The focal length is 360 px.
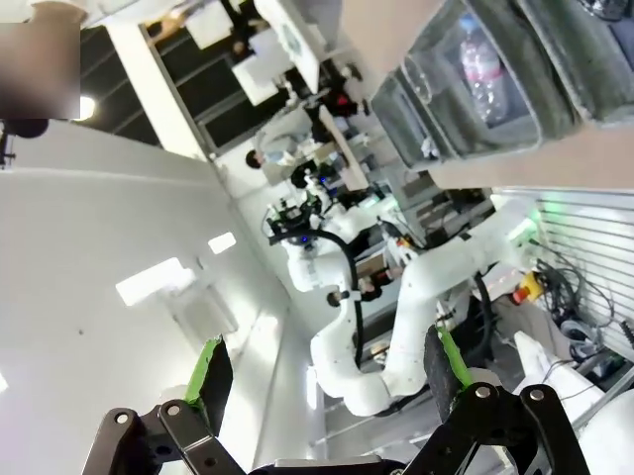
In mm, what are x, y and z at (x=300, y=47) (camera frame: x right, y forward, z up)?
(-75, 1758, 1058)

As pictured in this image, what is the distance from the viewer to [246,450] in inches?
95.14

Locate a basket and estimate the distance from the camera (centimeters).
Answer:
(476, 69), 50.1 centimeters

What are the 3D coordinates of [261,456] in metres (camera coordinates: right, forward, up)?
(-0.432, 2.579, -1.708)

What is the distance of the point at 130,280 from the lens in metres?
2.363

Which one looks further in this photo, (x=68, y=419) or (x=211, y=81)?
(x=211, y=81)

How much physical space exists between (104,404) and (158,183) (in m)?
2.704

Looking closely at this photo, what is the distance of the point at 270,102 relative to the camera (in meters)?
6.162

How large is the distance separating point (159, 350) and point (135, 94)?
5.620 metres

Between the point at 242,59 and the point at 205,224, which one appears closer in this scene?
the point at 205,224

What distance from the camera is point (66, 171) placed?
2.194 meters

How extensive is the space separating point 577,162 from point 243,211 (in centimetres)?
620.4

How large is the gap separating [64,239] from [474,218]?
9.052 ft

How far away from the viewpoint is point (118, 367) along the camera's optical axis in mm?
1806

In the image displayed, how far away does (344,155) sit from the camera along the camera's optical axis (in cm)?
235.8

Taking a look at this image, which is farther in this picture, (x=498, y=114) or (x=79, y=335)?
(x=79, y=335)

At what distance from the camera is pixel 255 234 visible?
6362 millimetres

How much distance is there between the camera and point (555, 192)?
27.29 inches
